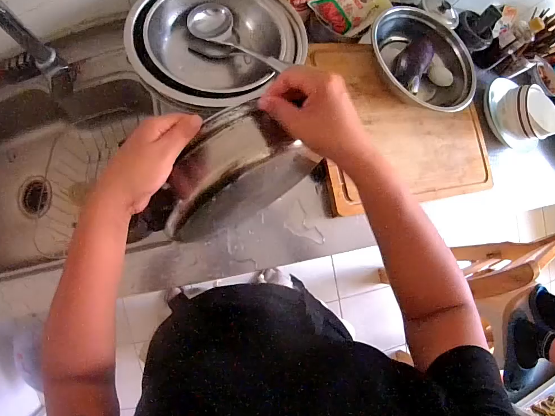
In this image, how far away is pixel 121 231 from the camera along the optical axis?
301mm

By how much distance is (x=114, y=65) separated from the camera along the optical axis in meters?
0.576

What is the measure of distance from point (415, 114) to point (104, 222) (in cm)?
59.1

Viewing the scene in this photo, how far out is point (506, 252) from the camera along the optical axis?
46.27 inches

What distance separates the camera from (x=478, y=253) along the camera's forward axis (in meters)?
1.326

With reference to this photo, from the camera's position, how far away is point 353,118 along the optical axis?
30.8 cm

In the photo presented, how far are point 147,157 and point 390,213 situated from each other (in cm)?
23.3

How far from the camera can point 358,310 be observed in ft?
4.770

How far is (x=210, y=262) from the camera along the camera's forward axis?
573 mm

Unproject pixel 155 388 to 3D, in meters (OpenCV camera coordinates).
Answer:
(-0.173, 0.248, 0.411)

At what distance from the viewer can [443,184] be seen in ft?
2.046

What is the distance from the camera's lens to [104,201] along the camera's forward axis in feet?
0.910

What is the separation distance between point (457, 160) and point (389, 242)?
0.418 metres

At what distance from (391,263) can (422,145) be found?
1.217ft

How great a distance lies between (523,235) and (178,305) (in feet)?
6.860

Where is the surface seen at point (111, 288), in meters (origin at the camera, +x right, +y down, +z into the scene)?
(-0.164, 0.076, 0.304)

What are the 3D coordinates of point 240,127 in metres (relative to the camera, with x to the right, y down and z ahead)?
(-0.037, -0.082, 0.339)
